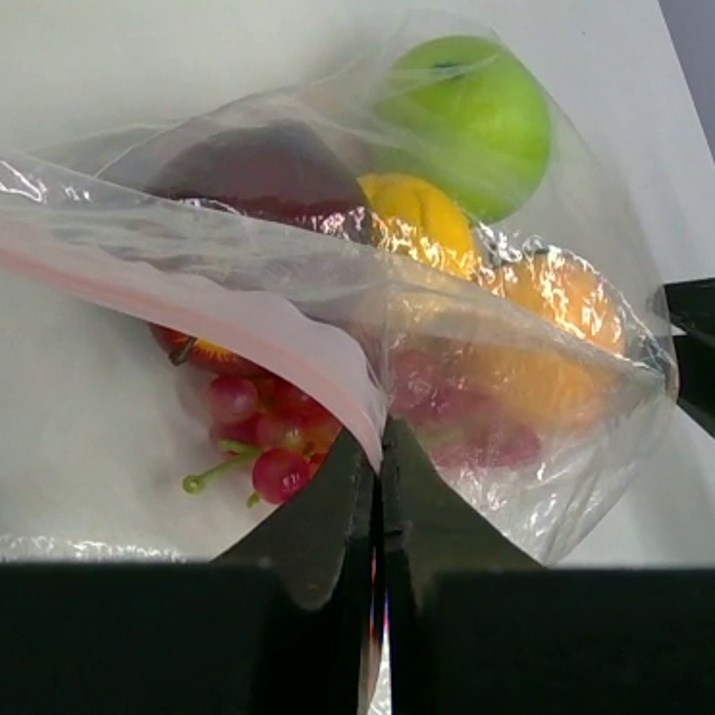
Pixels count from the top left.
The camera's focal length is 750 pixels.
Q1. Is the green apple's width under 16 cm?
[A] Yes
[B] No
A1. A

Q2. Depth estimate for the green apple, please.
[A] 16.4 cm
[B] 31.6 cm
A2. B

